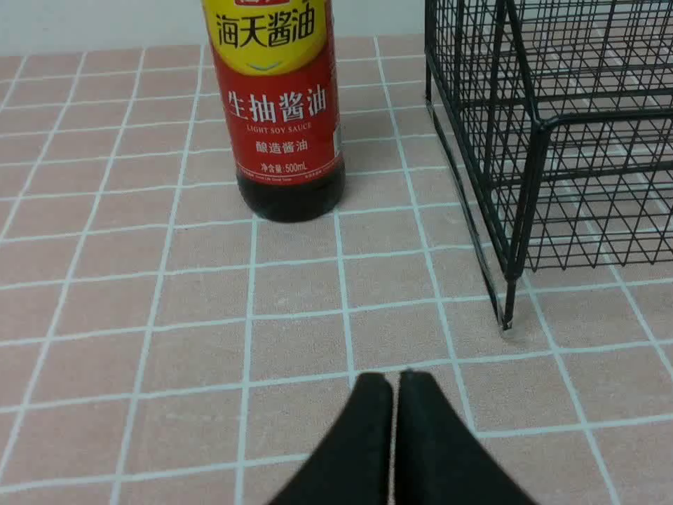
For the point at x=10, y=84 and the point at x=266, y=325, whose distance to the camera is larger? -> The point at x=10, y=84.
How far is the point at x=246, y=93 located from the point at x=266, y=325 in centimetres? Spell it out. -> Twelve centimetres.
what is distance of the point at x=246, y=93 to the camera
Give it in centimetres. Spell it out. -> Thirty-two centimetres.
The point at x=153, y=416 — depth in centimetres? Spell it out. -> Twenty-nine centimetres.
From this vantage point, how far off is the point at x=406, y=367 in centimetres? Spell it out. -> Thirty centimetres.
The point at x=214, y=409 and the point at x=618, y=320: distance in centimetres? Spell it out. -> Twenty centimetres.
